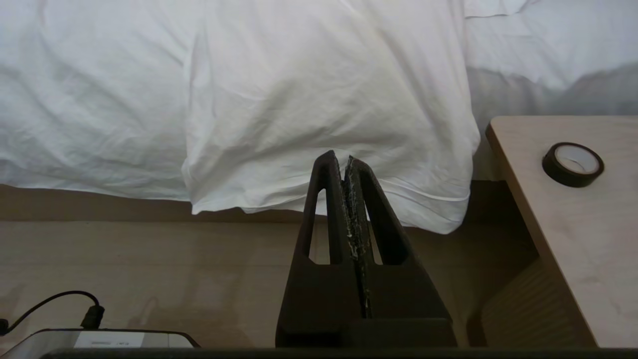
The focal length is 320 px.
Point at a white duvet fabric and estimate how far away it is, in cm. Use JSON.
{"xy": [320, 76], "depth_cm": 37.9}
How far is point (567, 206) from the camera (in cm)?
35.5
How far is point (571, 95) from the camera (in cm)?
45.6
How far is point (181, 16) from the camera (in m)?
0.42
